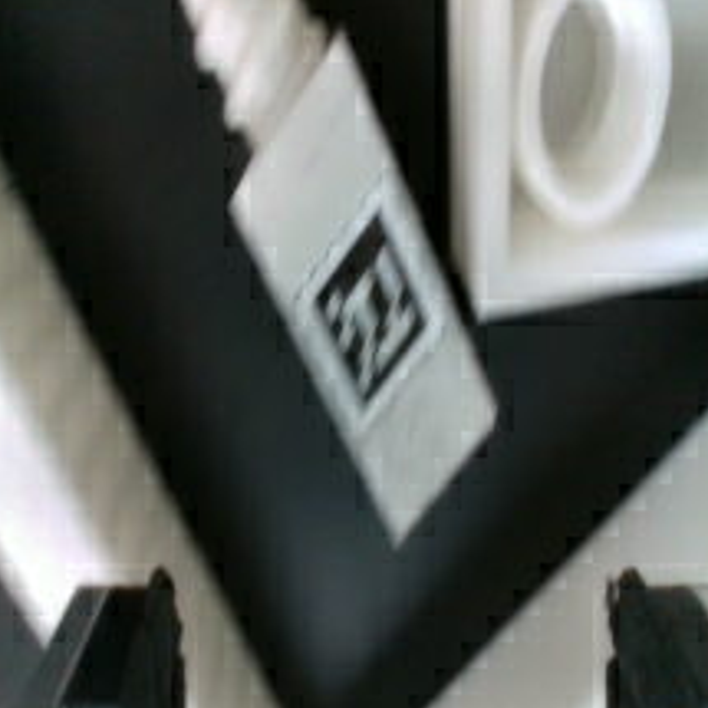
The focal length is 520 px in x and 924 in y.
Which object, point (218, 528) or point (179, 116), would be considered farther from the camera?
point (218, 528)

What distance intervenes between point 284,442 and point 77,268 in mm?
62

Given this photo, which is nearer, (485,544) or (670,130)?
(670,130)

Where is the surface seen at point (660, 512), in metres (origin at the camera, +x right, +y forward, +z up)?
(0.091, 0.155, -0.027)

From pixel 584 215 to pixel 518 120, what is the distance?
0.062 feet

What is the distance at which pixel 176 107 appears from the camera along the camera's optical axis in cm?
13.5

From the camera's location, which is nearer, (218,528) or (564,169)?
(564,169)

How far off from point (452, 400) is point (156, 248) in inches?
3.23

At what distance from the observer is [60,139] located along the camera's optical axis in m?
0.135

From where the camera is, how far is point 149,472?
0.147 meters

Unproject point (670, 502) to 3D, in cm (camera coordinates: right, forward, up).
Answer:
(9.4, 15.4, -2.5)

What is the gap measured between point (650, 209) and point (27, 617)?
19.0cm

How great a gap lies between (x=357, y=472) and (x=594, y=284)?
72 millimetres

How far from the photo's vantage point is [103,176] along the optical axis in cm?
13.7

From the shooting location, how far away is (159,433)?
15.2cm

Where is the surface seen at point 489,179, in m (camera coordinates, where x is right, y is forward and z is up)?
(0.029, 0.112, 0.021)

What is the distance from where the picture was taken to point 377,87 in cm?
13.6

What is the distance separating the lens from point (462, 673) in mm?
172

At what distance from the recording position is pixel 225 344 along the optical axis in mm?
148

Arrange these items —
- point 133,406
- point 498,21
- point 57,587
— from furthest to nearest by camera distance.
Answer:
point 133,406
point 57,587
point 498,21

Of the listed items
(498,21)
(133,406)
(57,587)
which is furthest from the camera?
(133,406)

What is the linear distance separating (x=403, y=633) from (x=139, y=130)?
11.5cm

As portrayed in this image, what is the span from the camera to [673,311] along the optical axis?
0.152 m
